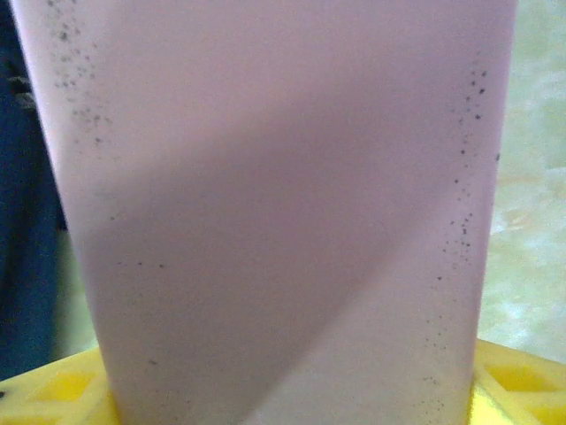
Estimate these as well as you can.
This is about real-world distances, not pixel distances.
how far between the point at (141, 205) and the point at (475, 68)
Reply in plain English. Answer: ~2.2 inches
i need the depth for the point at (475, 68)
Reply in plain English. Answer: Close to 2.0 inches.
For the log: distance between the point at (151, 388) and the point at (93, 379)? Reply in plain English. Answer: It comes to 0.6 inches.
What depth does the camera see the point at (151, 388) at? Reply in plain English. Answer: That's 2.4 inches.
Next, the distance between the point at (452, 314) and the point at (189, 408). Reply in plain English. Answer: They're about 2.0 inches apart.
